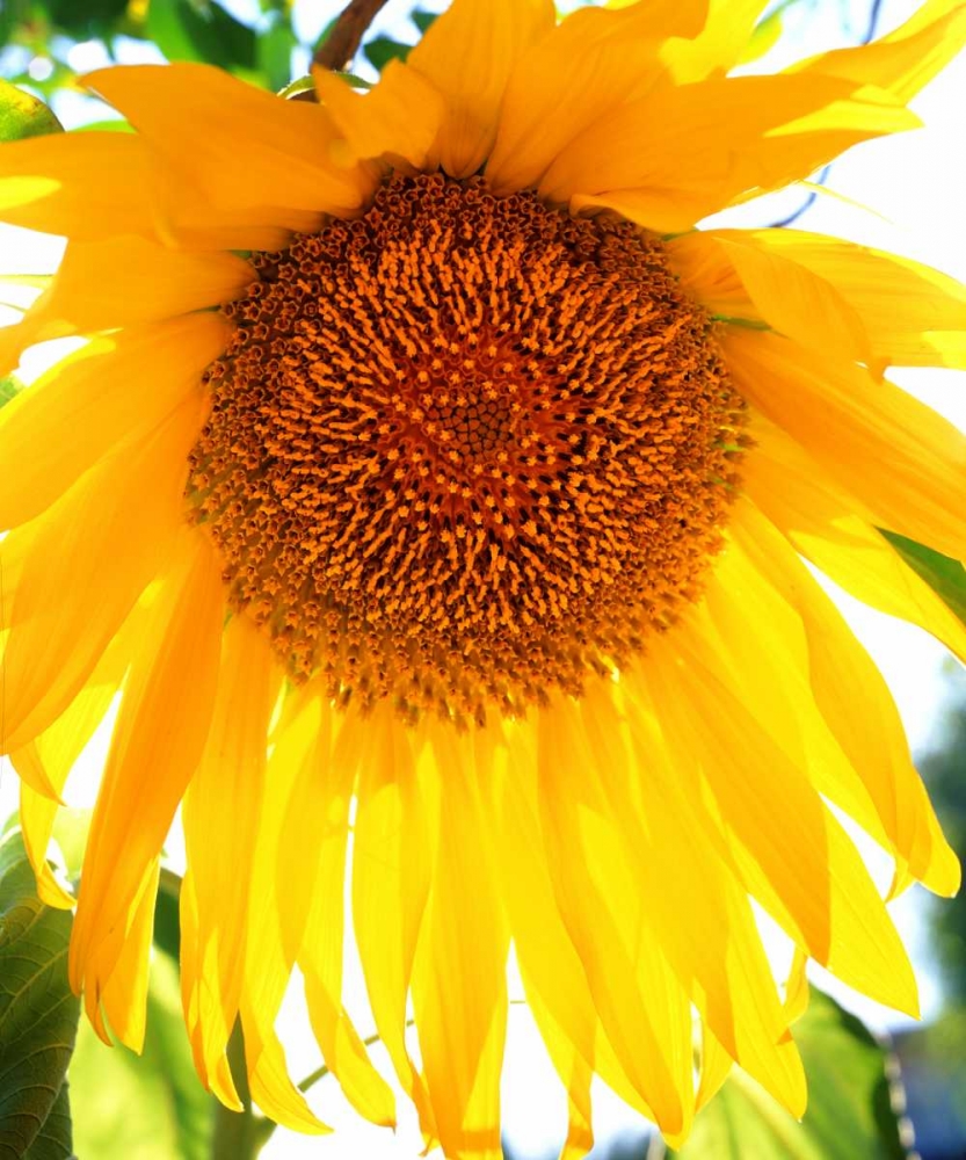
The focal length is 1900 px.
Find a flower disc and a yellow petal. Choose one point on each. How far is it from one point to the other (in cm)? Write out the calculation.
Flower disc: pixel (463, 449), depth ≈ 38.6 cm
Yellow petal: pixel (227, 831), depth ≈ 38.2 cm
Offset in the image plane ≈ 9.0 cm
Depth offset = 38.6 − 38.2 = 0.4 cm
Distance = √(offset in the image plane² + depth offset²) = √(9.0² + 0.4²) = 9.0 cm
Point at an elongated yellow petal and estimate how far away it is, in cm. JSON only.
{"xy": [149, 751], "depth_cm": 36.9}
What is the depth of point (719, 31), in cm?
32.5
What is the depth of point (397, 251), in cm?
37.1
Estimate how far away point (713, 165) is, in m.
0.34
